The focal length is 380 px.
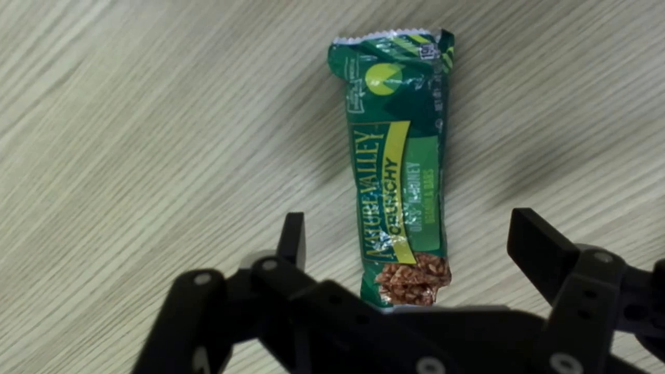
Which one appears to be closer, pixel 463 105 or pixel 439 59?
pixel 439 59

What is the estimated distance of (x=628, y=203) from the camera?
178 millimetres

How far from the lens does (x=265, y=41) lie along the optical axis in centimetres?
17.0

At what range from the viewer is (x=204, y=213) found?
8.11 inches

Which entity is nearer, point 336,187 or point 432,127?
point 432,127

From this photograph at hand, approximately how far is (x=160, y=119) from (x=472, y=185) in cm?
15.7

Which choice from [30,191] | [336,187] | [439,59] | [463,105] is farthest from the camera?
[30,191]

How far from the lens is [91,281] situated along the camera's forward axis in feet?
0.764

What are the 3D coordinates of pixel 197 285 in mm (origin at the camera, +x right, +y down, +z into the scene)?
(-37, 28, 102)

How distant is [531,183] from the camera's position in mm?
180

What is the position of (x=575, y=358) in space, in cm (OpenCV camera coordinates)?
(4.4, 3.3, 7.0)

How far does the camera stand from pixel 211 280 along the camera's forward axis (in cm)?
10.4

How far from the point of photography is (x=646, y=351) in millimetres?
206

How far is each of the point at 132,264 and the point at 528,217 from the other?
0.212 m

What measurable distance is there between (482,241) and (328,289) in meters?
0.127

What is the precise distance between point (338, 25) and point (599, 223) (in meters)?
0.155

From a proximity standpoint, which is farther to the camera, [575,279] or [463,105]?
[463,105]

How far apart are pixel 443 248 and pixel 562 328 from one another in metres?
0.093

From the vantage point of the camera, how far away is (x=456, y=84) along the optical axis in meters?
0.168

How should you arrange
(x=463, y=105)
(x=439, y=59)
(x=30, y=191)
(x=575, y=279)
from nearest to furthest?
(x=575, y=279) → (x=439, y=59) → (x=463, y=105) → (x=30, y=191)

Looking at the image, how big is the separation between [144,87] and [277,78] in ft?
0.217

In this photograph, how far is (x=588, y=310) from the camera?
8.3cm

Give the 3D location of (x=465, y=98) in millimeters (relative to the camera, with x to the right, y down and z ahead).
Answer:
(58, -37, 169)
